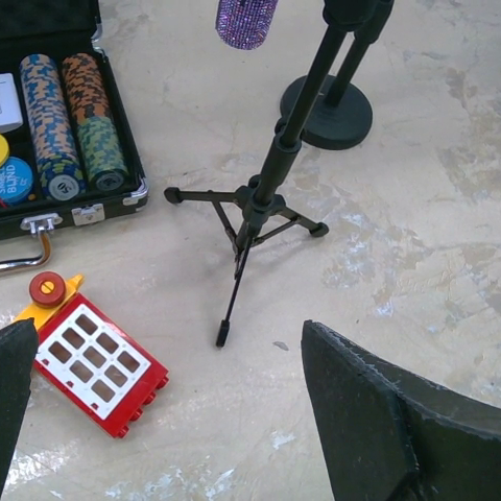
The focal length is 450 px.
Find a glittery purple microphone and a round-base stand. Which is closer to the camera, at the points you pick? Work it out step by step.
Glittery purple microphone: pixel (240, 39), depth ~ 30.8 cm
Round-base stand: pixel (338, 124), depth ~ 51.4 cm
Depths: 30.8 < 51.4
Closer to the camera: glittery purple microphone
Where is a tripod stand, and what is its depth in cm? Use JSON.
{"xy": [256, 198], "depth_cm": 34.7}
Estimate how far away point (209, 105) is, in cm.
52.5
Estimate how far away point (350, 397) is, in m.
0.105
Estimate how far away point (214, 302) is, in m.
0.415
